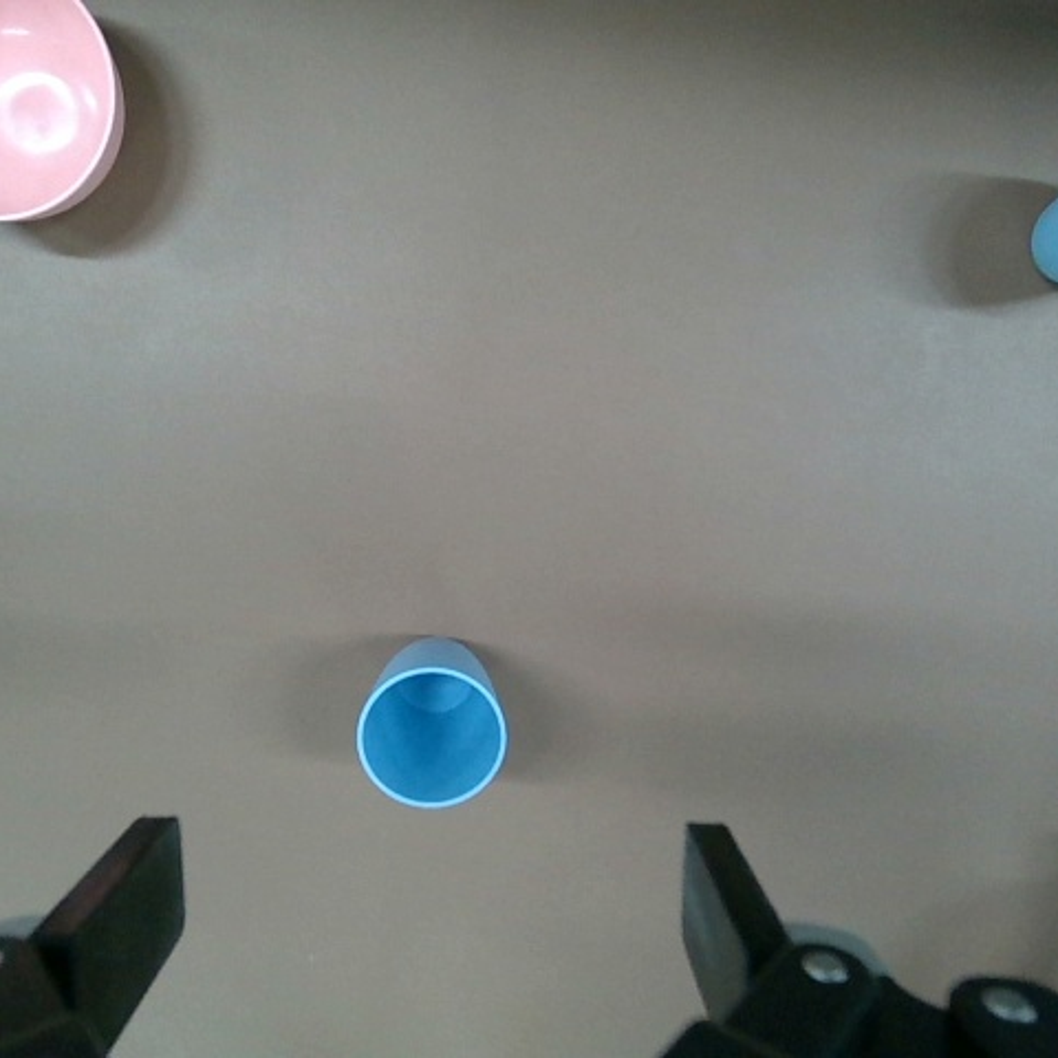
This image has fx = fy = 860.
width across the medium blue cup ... 0.084 metres
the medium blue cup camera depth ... 0.525 metres
